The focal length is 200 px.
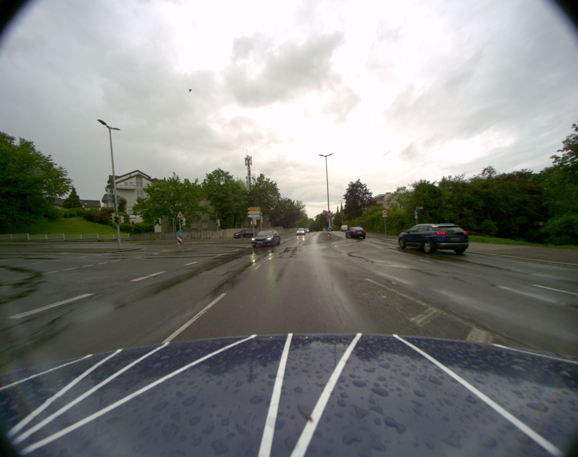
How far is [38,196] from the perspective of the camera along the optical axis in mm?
32522

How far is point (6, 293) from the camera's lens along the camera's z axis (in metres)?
6.29

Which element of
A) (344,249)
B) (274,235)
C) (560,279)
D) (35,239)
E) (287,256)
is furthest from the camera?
(35,239)

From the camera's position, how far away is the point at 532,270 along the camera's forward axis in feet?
23.2

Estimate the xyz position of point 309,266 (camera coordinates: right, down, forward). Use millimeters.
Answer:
(879, 1661, 8859)

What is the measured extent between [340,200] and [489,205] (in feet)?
157

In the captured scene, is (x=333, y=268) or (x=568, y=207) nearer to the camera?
(x=333, y=268)

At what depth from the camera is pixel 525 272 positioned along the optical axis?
6.79 metres

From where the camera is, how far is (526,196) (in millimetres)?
22935

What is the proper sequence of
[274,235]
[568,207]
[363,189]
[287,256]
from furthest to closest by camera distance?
[363,189]
[568,207]
[274,235]
[287,256]

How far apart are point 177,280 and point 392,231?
26415 millimetres

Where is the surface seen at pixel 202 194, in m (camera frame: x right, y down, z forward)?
(-15.68, -6.08, 37.47)

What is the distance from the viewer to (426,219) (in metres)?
21.9

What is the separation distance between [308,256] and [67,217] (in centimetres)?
6037

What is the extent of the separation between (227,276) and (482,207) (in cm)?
2803

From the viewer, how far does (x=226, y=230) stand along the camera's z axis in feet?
129

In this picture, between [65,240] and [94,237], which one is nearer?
[65,240]

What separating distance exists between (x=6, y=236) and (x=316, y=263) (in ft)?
155

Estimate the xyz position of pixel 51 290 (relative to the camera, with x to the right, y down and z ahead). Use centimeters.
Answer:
(-727, 191, 631)

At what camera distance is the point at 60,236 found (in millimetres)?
33481

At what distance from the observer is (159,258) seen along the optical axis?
13212mm

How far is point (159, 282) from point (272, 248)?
11.0m

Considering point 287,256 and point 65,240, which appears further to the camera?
point 65,240
